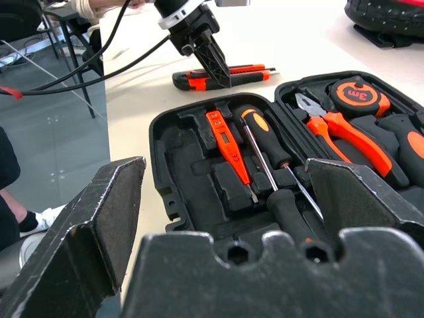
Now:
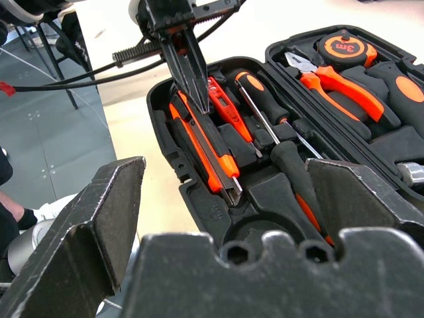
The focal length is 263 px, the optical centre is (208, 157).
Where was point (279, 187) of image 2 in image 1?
hidden
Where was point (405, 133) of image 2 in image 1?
[413, 194]
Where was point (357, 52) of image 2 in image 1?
[369, 100]
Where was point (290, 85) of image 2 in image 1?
[296, 129]
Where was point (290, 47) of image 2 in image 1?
[301, 88]
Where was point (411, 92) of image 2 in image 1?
[422, 150]
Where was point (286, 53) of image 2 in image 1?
[296, 94]
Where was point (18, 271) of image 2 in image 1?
out of view
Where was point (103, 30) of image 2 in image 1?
[124, 51]
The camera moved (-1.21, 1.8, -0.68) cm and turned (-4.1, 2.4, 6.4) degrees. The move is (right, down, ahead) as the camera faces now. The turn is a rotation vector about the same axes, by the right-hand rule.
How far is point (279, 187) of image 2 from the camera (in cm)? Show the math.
Match in image 1: hidden, so can't triangulate
Depth ≈ 20.6 cm
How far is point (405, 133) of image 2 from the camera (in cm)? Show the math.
Match in image 1: (413, 194)
Lens distortion: small
Without the rotation = (413, 194) rotated by (4.1, -2.4, -6.4) degrees = (397, 153)
Shift in y = 153 - 133 = 20 px
Pixels from centre = 153 - 157 = -4 px
Depth = (focal length * move down - pixels from centre * move ahead) / shift = (263 * 1.8 - (-4) * (-0.68)) / 20 = (473.4 - 2.72) / 20 = 470.68 / 20 = 23.5 cm
